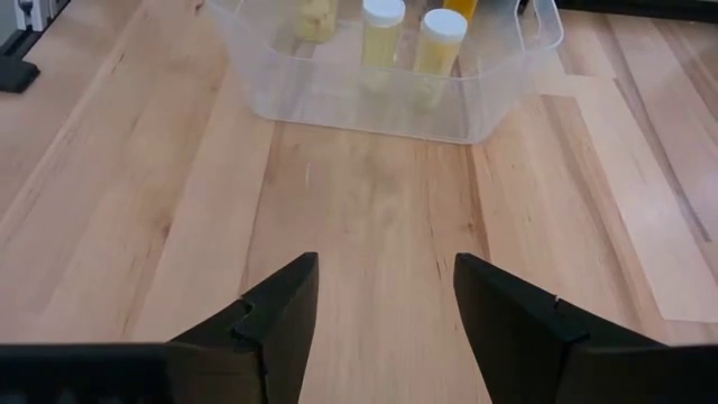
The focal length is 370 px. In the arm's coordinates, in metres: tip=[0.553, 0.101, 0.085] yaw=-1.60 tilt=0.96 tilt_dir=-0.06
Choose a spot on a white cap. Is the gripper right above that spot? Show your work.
White cap: pixel (444, 24)
Spot straight below the gripper: (367, 340)
Offset right in the image ~ 0.042 m
Offset up in the image ~ 0.166 m
Image right, in the arm's axes = (cos(yaw), sin(yaw)) = (cos(-1.60), sin(-1.60)) = (-0.029, -1.000)
Image up, in the arm's axes = (-sin(yaw), cos(yaw)) = (1.000, -0.029)
Move = offset right * image right + offset up * image up = 0.042 * (-0.029, -1.000) + 0.166 * (1.000, -0.029) = (0.165, -0.047) m
Goal = tip + move = (0.553, 0.101) + (0.165, -0.047) = (0.718, 0.054) m
Distance to move = sqrt(0.165**2 + (-0.047)**2) = 0.172 m
Lined up (within 0.02 m)? 0.172 >= 0.02, so no
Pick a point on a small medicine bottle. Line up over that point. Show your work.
Small medicine bottle: pixel (315, 23)
Spot straight below the gripper: (367, 340)
Offset right in the image ~ -0.042 m
Offset up in the image ~ 0.249 m
Image right, in the arm's axes = (cos(yaw), sin(yaw)) = (cos(-1.60), sin(-1.60)) = (-0.029, -1.000)
Image up, in the arm's axes = (-sin(yaw), cos(yaw)) = (1.000, -0.029)
Move = offset right * image right + offset up * image up = -0.042 * (-0.029, -1.000) + 0.249 * (1.000, -0.029) = (0.250, 0.035) m
Goal = tip + move = (0.553, 0.101) + (0.250, 0.035) = (0.803, 0.136) m
Distance to move = sqrt(0.250**2 + 0.035**2) = 0.252 m
Lined up to begin with (within 0.02 m)? 0.252 >= 0.02, so no
